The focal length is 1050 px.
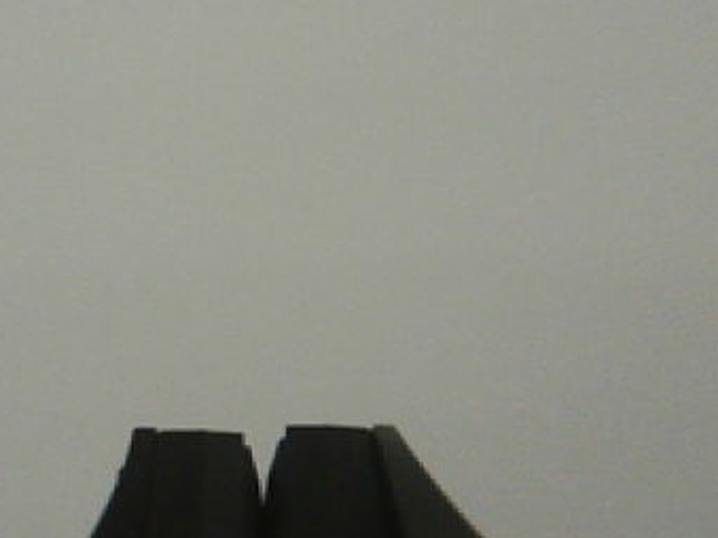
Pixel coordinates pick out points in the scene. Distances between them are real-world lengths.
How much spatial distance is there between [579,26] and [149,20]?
1.054 feet

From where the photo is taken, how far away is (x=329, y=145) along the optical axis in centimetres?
78.7

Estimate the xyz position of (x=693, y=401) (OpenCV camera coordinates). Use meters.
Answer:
(0.260, 0.103, 0.860)

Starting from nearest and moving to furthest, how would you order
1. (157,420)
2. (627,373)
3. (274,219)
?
1. (157,420)
2. (274,219)
3. (627,373)

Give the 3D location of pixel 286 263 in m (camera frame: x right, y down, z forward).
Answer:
(-0.055, -0.004, 0.794)

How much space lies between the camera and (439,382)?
827 millimetres

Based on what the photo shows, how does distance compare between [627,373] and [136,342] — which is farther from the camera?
[627,373]

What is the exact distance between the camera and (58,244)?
2.503 ft

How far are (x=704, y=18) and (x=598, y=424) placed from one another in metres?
0.318

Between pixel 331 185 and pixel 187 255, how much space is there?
12.2cm

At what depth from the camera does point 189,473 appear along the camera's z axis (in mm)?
99

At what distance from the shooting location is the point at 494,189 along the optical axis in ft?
2.665

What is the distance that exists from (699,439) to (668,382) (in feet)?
0.177

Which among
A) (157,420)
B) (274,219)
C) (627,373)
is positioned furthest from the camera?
(627,373)

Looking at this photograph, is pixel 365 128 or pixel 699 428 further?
pixel 699 428

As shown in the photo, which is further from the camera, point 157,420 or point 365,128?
point 365,128

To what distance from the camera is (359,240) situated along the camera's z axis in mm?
801

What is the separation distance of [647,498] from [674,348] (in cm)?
12.3

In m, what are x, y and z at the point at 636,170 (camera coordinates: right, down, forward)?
(0.211, -0.076, 0.827)

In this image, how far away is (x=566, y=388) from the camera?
0.843m

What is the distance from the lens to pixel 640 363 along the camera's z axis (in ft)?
2.785

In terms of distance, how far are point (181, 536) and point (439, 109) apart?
72.5cm

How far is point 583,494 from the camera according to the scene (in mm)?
859
